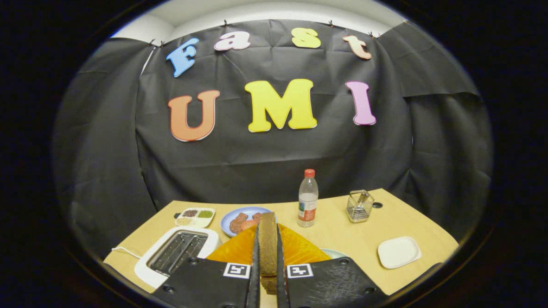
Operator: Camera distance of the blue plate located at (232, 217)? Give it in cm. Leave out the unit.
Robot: 50.7
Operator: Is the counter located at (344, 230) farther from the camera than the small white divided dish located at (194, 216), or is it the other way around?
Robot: small white divided dish
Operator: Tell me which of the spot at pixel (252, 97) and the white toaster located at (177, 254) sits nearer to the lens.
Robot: white toaster located at (177, 254)
